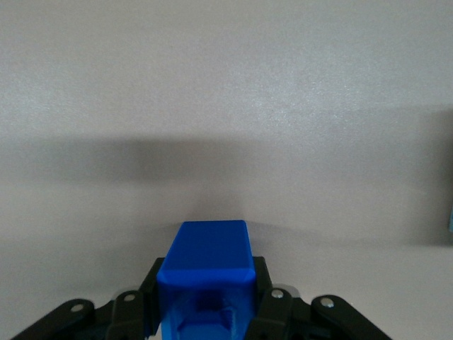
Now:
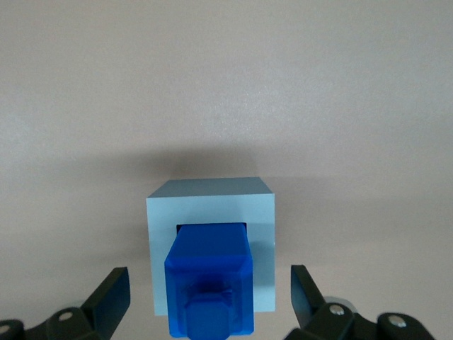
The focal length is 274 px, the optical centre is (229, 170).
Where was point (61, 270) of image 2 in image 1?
[287, 227]
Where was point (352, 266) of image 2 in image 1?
out of view
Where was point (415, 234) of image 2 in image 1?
out of view
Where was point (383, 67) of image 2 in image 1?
out of view
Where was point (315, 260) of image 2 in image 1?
out of view
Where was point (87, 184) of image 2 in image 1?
[356, 102]
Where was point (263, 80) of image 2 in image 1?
out of view
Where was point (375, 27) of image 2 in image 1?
out of view
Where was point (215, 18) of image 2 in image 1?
out of view
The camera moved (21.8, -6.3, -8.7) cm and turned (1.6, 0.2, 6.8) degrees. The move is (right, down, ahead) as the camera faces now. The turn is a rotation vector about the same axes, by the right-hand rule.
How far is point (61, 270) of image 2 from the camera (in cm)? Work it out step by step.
Match in image 1: (287, 227)
Lens distortion: small
Without the rotation = (287, 227) rotated by (-1.6, -0.2, -6.8) degrees = (293, 228)
Parallax in x = 293 − 61 = 232 px
Pixels from centre = 293 − 229 = 64 px
Depth = (focal length × move right − pixels from centre × move ahead) ÷ parallax = (274 × 21.8 − 64 × (-8.7)) ÷ 232 = (5973.2 − (-556.8)) ÷ 232 = 6530 ÷ 232 = 28.1 cm
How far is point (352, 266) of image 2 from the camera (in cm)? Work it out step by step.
Match in image 1: out of view, so can't triangulate
Depth by eye ≈ 28.8 cm
